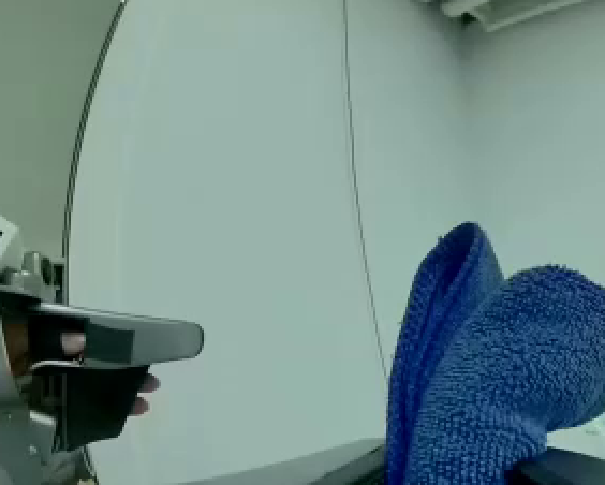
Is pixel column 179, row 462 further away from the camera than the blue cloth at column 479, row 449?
yep
